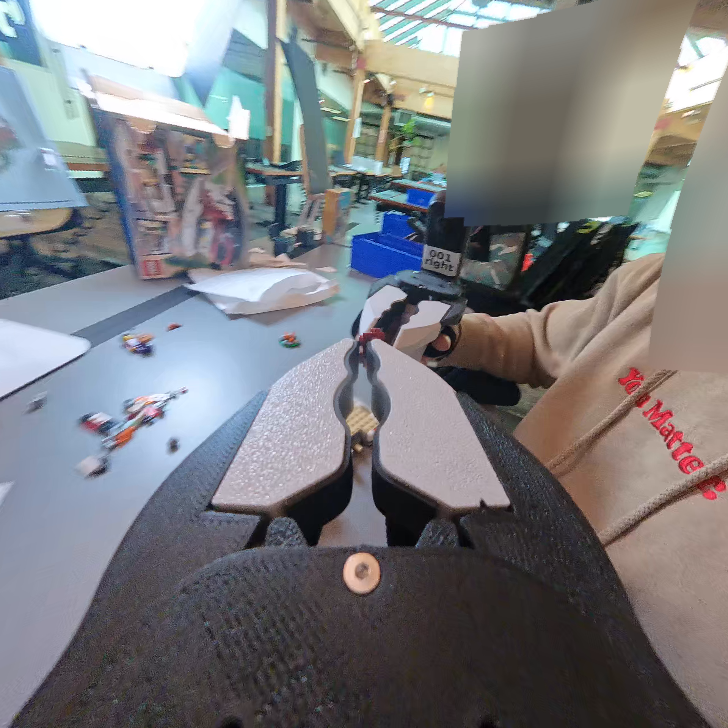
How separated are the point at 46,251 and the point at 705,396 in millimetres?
2783

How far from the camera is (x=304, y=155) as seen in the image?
1.091 meters

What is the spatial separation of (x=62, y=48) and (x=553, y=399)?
3.021 ft

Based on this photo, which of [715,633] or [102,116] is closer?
[715,633]

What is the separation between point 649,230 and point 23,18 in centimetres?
743.4

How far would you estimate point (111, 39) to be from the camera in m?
0.528

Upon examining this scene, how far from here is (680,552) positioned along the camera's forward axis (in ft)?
0.583

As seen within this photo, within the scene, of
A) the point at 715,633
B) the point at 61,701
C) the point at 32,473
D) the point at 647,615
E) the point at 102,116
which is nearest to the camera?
the point at 61,701

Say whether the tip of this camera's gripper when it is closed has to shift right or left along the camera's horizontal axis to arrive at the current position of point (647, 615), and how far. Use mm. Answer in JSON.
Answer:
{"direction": "right", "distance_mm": 169}

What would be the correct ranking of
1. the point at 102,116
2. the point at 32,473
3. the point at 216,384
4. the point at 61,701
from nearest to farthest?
the point at 61,701
the point at 32,473
the point at 216,384
the point at 102,116

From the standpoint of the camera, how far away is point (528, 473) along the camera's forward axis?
0.234ft

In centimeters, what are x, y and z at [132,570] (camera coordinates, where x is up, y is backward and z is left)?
(-3.6, -5.3, 4.0)

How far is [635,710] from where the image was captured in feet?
0.123

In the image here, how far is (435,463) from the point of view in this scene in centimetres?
7.3

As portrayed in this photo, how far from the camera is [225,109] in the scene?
15.222ft

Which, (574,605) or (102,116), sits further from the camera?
(102,116)

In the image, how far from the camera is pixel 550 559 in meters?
0.055

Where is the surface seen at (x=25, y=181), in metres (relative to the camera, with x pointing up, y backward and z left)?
(0.188, -0.316, 0.350)

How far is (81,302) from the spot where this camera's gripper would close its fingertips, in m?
0.578

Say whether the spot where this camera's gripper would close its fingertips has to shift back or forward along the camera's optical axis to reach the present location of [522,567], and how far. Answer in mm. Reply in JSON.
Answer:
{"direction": "back", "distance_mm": 90}

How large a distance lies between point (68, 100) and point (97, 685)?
594.4cm

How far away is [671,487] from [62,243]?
2705mm

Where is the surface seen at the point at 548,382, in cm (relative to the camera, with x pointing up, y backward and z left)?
(-2.6, -43.1, -26.1)

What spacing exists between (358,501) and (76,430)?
286 millimetres

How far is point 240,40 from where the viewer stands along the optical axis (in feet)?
15.539

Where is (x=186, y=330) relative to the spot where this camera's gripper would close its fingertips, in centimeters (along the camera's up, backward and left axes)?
(4.3, -33.6, 27.8)

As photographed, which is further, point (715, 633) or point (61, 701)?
point (715, 633)
